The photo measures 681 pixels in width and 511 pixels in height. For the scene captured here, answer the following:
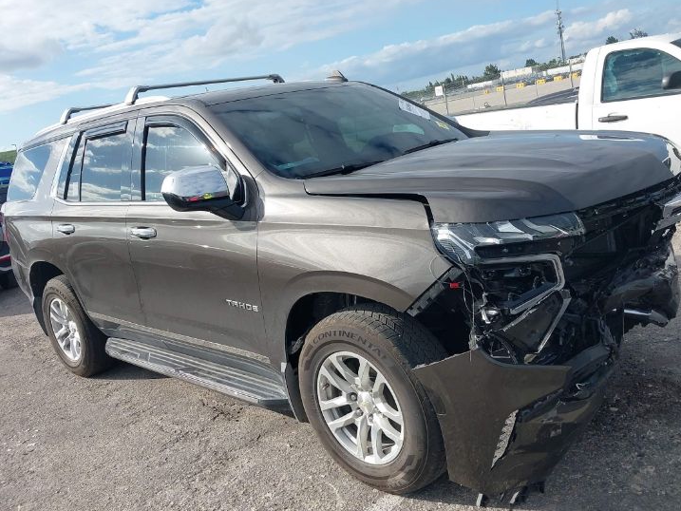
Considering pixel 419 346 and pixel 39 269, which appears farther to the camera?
pixel 39 269

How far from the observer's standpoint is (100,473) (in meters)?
4.05

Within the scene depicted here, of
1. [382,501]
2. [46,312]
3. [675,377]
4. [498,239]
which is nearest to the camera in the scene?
[498,239]

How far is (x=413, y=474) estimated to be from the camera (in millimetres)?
3130

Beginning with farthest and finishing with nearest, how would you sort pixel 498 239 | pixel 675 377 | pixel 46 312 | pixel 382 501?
pixel 46 312
pixel 675 377
pixel 382 501
pixel 498 239

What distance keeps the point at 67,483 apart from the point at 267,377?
4.29 feet

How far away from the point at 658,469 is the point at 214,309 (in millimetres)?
2360

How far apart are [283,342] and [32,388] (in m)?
3.07

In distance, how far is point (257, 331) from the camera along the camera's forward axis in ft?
12.3

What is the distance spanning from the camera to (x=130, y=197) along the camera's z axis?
4.49 meters

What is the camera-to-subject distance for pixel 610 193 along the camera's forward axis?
10.1 ft

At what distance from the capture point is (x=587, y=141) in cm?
370

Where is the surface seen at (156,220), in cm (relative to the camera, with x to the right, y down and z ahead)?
(-110, -21, 422)

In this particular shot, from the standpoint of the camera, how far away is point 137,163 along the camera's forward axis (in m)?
4.47

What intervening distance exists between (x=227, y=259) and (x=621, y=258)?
1.95 meters

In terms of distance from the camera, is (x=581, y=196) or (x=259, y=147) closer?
(x=581, y=196)

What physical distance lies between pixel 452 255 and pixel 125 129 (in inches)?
107

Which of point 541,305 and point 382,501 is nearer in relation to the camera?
point 541,305

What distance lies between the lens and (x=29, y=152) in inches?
233

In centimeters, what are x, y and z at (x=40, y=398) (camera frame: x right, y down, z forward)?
(-232, 110, 543)

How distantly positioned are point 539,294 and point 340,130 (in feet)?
6.04

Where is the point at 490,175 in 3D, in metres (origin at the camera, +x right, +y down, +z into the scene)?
(0.65, -0.35, 3.09)

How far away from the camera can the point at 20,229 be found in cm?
584
